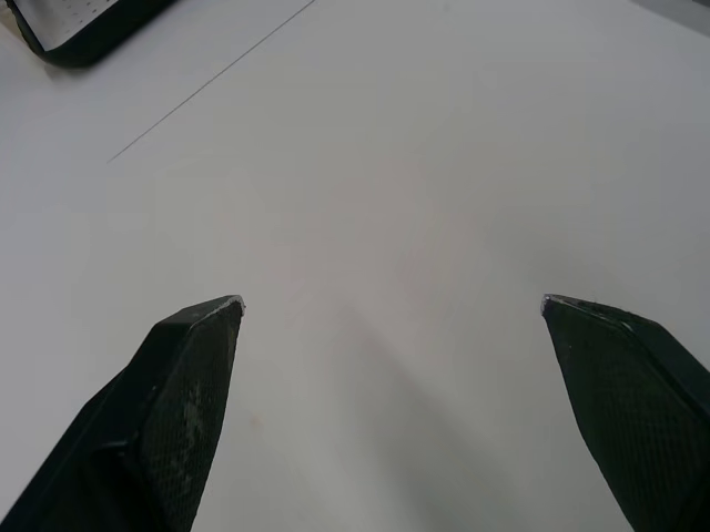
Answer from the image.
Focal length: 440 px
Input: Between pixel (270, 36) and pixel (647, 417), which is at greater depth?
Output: That would be pixel (270, 36).
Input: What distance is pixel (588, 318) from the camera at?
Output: The camera is 3.3 in from pixel (588, 318).
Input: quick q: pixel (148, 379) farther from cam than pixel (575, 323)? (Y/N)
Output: N.
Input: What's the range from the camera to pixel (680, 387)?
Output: Its depth is about 2.4 in.
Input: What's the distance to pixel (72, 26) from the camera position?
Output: 14.2 in from the camera.
